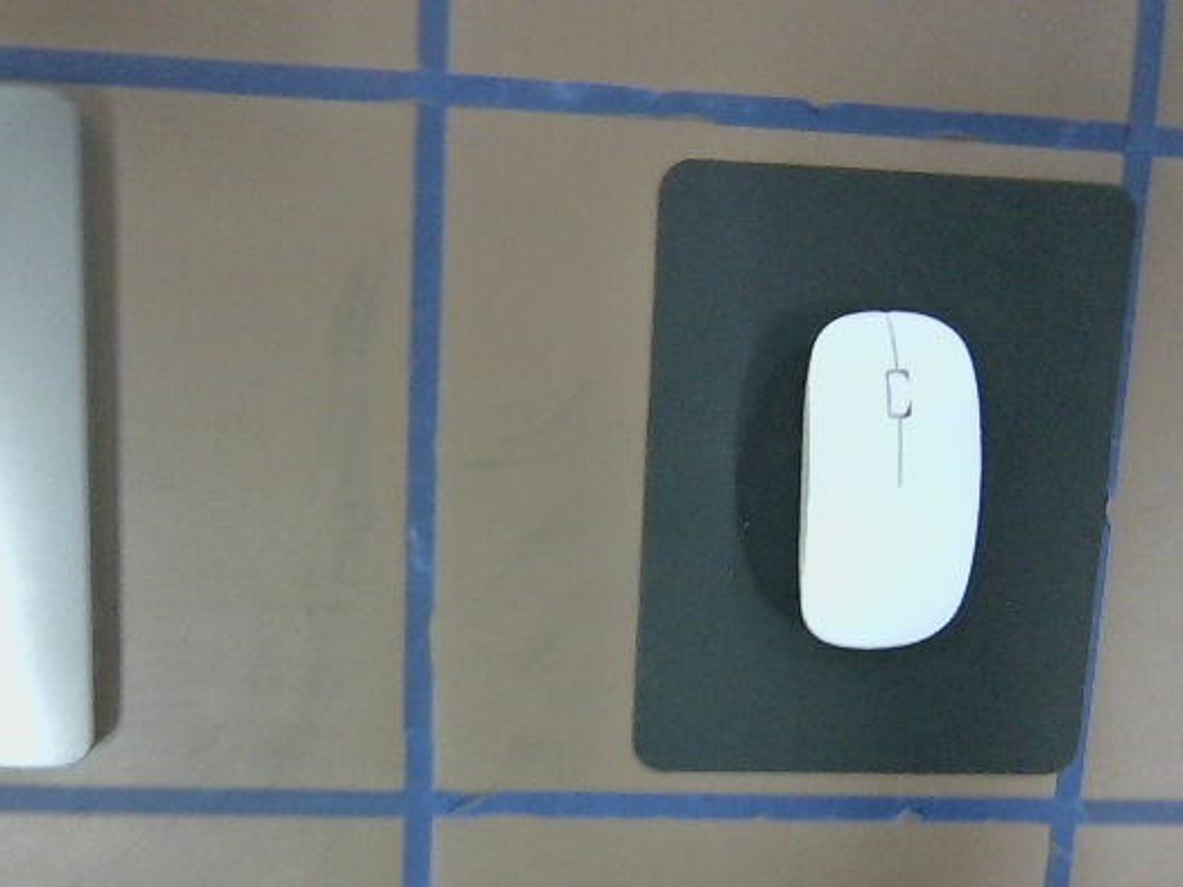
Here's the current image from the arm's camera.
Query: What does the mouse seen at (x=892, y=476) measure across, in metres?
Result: About 0.060 m.
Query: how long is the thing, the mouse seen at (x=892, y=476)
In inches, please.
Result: About 4.3 in.
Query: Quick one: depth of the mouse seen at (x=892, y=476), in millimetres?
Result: About 336 mm.
